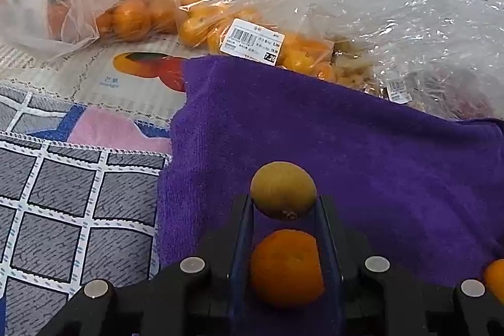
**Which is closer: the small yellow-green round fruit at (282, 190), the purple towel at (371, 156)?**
the small yellow-green round fruit

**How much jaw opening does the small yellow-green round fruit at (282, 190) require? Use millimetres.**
25 millimetres

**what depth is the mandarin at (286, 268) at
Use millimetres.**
135 millimetres

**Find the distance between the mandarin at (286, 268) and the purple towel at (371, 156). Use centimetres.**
15.5 centimetres

